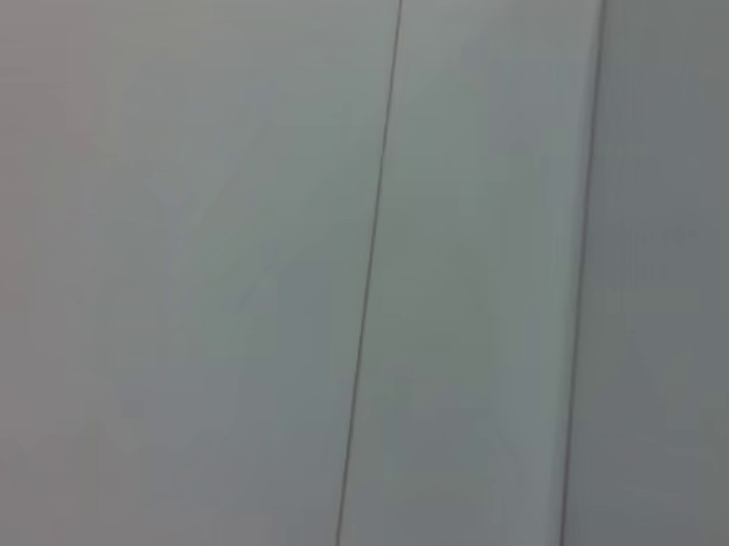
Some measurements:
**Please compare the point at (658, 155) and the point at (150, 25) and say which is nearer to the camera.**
the point at (150, 25)

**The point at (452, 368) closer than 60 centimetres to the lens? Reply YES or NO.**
NO

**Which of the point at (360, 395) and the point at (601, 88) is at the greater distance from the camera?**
the point at (601, 88)

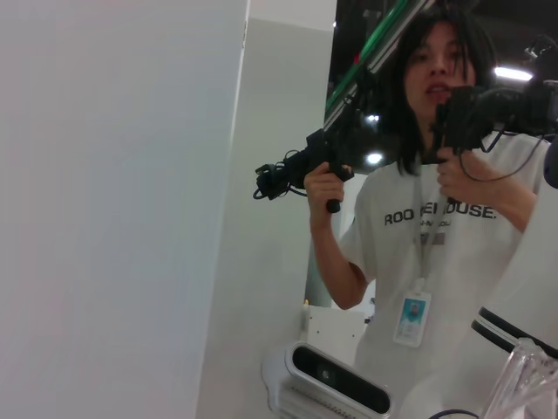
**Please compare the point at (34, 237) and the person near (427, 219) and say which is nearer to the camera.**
the point at (34, 237)

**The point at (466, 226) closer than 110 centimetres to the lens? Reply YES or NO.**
YES

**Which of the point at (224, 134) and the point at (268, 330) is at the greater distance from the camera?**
the point at (268, 330)

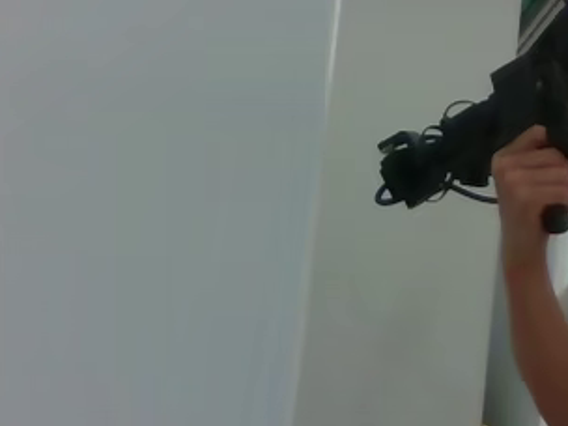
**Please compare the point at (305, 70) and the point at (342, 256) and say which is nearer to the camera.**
the point at (305, 70)

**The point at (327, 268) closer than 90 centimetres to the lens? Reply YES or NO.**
NO

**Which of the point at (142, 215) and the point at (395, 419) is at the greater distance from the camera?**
the point at (395, 419)

